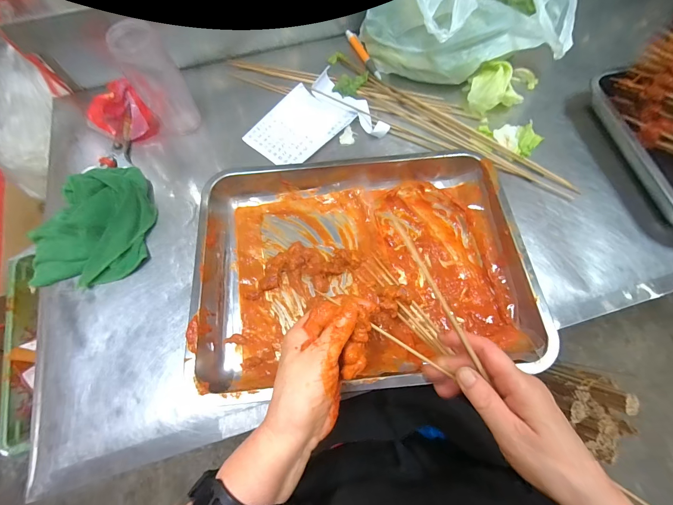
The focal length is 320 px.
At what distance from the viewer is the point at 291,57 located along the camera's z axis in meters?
0.578

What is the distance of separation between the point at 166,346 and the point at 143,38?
39.2 centimetres

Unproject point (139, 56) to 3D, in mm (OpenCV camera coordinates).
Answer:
(-258, -257, 413)

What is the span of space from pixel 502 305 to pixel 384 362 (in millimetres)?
164

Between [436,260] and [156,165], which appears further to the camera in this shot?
[156,165]

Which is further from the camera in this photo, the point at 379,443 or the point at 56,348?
the point at 56,348

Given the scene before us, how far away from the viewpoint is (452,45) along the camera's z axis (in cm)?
49.1

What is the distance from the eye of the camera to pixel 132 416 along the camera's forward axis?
0.352 meters

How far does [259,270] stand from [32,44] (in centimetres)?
48.8

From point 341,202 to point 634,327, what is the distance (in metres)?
1.143

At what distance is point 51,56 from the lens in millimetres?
494

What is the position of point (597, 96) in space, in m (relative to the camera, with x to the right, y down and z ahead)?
(0.407, -0.243, 0.491)

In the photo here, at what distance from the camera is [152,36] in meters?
0.409

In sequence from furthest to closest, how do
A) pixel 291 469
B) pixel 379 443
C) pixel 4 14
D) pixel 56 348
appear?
pixel 4 14, pixel 56 348, pixel 379 443, pixel 291 469

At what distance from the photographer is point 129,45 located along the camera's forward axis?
40.0 cm

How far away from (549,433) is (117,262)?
491 mm

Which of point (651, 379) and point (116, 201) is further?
point (651, 379)

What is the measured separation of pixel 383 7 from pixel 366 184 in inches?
11.63

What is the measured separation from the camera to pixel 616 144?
477mm

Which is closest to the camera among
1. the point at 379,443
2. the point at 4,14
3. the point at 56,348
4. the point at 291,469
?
the point at 291,469

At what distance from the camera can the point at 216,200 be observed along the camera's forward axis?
425mm

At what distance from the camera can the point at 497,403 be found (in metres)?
0.238

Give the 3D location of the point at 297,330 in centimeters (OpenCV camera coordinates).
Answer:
(-3.3, 6.7, 27.1)
